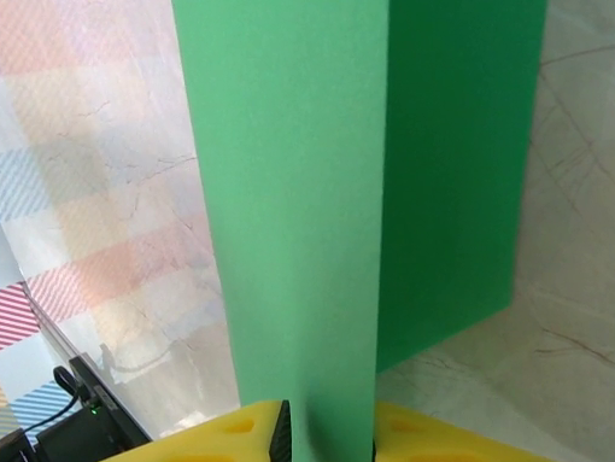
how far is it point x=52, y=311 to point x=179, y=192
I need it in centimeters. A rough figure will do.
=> Around 44cm.
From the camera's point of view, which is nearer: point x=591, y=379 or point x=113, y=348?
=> Point x=591, y=379.
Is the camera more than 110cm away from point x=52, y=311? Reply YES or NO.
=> NO.
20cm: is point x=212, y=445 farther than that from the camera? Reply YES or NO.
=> NO.
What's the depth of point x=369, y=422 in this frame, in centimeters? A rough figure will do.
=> Around 7cm.
